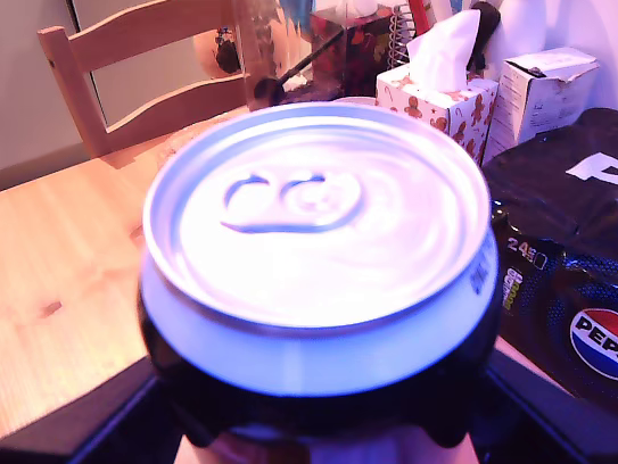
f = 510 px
What's the depth to the spot at (29, 452) in inches? Format: JSON
Answer: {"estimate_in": 2.9}
Figure out whether the spot at (377, 249) or the spot at (176, 35) is nearer the camera. Format: JSON
Answer: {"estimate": "spot at (377, 249)"}
How far into the scene is the spot at (3, 185), counting from the camera in inches? Format: JSON
Answer: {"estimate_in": 75.3}
What is the depth value of the spot at (538, 433) in inches? Format: JSON
Answer: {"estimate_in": 3.5}
From where this photo was taken, how far away is the spot at (179, 117) in inches? Format: JSON
Answer: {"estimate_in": 32.4}
Give the 3D distance separating the spot at (538, 433) and the spot at (349, 267). Measure in inches. Format: JSON
Answer: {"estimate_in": 1.9}
